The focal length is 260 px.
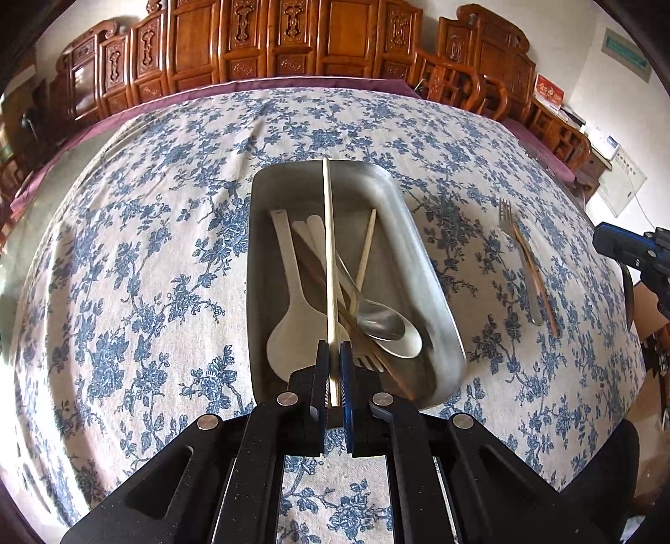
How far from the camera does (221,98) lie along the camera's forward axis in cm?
42.1

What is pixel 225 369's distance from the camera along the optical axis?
0.554 ft

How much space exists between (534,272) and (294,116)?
435 mm

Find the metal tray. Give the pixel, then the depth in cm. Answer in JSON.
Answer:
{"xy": [423, 268], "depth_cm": 17.5}

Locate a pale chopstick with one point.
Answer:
(328, 234)

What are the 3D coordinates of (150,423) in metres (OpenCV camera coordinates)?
(-0.140, 0.105, 0.136)

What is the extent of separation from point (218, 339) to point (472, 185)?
375 millimetres

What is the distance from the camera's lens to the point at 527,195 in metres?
0.34

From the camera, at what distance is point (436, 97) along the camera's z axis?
0.76 metres

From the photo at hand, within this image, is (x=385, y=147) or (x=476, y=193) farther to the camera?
(x=385, y=147)

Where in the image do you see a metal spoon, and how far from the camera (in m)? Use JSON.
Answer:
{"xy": [379, 322], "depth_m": 0.172}

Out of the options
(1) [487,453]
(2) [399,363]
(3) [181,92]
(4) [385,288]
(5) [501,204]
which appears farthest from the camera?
(3) [181,92]

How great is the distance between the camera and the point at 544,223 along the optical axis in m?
0.31

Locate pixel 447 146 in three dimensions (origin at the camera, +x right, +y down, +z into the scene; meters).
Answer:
(0.200, -0.244, 0.376)

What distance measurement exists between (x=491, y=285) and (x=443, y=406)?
137 mm

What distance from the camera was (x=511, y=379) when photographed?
182 mm

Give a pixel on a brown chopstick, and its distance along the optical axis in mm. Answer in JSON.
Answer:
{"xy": [537, 280], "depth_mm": 242}

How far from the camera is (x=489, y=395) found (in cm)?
17.4

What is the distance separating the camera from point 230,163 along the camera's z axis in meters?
0.29

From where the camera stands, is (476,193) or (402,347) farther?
(476,193)

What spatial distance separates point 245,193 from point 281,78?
960mm
